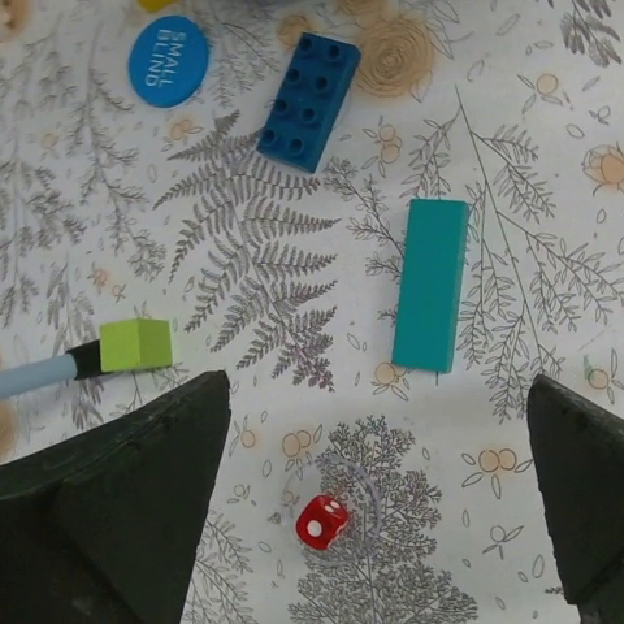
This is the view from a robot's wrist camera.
Prompt: Find the true width of the small red die. Answer in a sentence.
Response: The physical width of the small red die comes out to 1.8cm.

Prompt: How far does the green cube seen at (137,343) sit from the small red die seen at (324,519)? Answer in a sentence.
Response: The direct distance between the small red die seen at (324,519) and the green cube seen at (137,343) works out to 12.6cm.

Prompt: Can you estimate how long the blue brick seen at (324,64) is? Answer in a sentence.
Response: The longest side of the blue brick seen at (324,64) is approximately 6.3cm.

Prompt: Compute the depth of the small red die in camera coordinates. Answer in a sentence.
Response: The distance between the lens and the small red die is 24.6cm.

